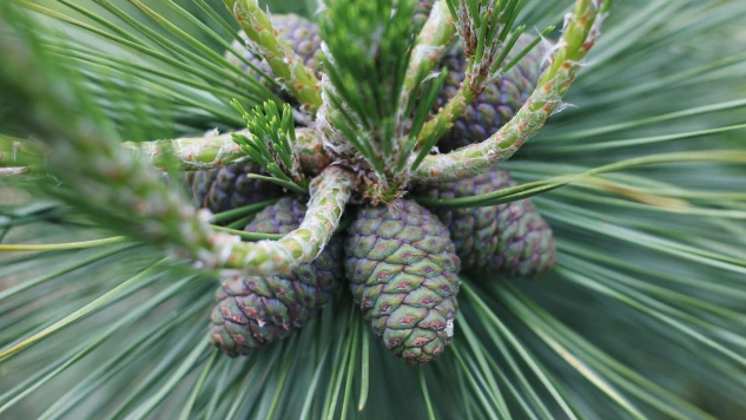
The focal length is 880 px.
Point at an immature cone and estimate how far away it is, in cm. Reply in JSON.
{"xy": [404, 277], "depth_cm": 27.5}
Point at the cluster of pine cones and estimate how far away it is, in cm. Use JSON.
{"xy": [391, 235], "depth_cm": 28.1}
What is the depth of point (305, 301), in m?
0.285
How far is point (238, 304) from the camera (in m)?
0.279
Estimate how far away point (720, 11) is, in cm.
37.4
